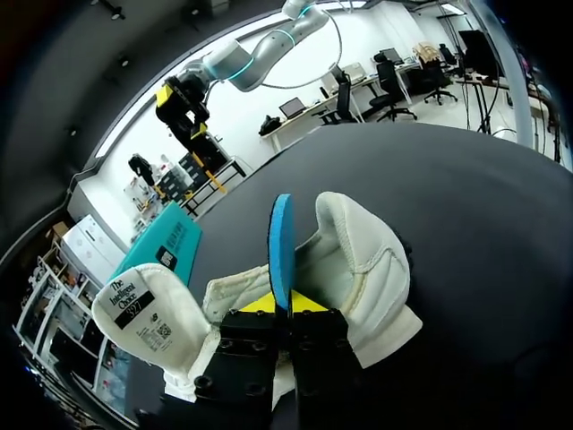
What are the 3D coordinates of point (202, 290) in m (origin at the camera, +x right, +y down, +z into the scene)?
(-0.166, 0.144, 0.340)

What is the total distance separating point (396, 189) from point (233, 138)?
2.98m

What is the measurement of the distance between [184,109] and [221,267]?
0.34 metres

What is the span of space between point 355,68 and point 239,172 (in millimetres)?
3103

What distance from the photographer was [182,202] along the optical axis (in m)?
2.55

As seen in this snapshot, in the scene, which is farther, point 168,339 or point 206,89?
point 206,89

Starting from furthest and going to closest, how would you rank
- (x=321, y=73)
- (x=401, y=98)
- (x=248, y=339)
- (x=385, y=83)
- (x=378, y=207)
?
(x=321, y=73)
(x=401, y=98)
(x=385, y=83)
(x=378, y=207)
(x=248, y=339)

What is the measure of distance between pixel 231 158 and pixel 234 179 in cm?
47.9

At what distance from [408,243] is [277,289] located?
6.28 inches

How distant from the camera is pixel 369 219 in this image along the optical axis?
0.10 meters

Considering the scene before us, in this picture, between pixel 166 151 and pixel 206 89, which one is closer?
pixel 206 89

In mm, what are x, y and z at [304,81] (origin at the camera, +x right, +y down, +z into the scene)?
(347, -2382, 2602)

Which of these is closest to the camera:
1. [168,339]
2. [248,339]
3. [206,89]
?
[248,339]

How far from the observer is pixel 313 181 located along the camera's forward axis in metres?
0.42

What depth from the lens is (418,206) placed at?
0.20 meters

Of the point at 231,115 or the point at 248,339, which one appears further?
the point at 231,115

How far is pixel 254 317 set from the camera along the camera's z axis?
80 mm

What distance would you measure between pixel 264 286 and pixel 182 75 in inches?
18.38

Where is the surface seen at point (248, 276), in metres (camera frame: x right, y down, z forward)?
(-0.025, 0.039, 0.126)

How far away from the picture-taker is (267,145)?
9.590ft

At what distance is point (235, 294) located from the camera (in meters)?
0.12

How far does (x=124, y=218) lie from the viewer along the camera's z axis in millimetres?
2628

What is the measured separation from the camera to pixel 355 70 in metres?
2.68
